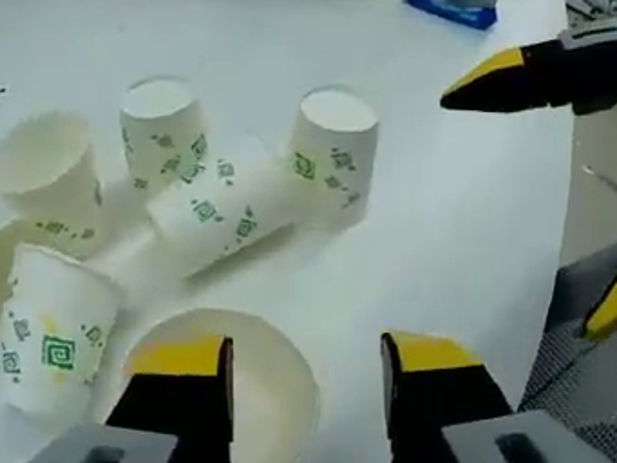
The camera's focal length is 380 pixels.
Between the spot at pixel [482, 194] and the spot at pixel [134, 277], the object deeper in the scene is the spot at pixel [482, 194].
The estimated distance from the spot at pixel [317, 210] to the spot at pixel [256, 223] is 0.060 metres.
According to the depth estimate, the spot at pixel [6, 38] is 0.436 metres from the camera.
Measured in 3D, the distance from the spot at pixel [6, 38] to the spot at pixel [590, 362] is 0.863 metres.
